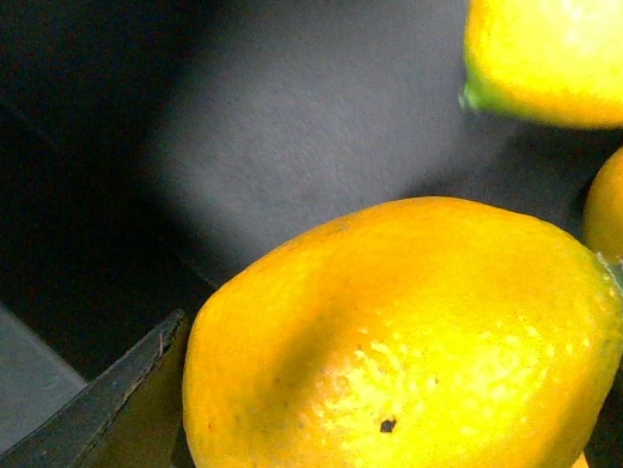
(1) whats the distance to the small yellow fruit @ (421, 351) from the gripper fingers
A. 1.6 centimeters
B. 2.3 centimeters
C. 5.0 centimeters
D. 3.4 centimeters
Solution: D
